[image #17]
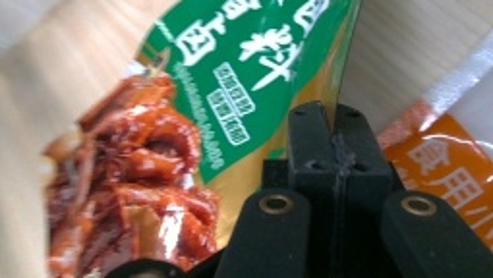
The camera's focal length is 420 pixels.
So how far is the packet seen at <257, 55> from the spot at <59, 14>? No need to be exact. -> 18 centimeters
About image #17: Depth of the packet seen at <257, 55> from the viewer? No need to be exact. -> 16 centimeters
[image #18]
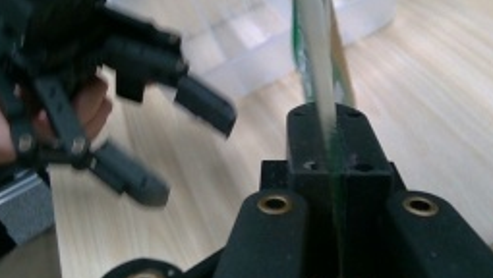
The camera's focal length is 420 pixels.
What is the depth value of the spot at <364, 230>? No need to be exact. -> 8 centimeters
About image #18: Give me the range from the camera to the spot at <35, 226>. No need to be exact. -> 124 centimeters
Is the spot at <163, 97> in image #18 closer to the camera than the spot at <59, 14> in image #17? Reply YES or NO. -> NO
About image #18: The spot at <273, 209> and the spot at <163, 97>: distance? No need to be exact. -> 35 centimeters
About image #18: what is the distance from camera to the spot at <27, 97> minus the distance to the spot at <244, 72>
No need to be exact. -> -11 centimeters
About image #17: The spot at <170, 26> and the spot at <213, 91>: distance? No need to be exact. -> 5 centimeters
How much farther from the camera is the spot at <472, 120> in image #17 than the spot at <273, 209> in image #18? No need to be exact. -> 7 centimeters
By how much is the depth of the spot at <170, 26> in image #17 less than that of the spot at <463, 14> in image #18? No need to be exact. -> 16 centimeters
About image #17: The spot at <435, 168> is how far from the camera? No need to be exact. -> 14 centimeters
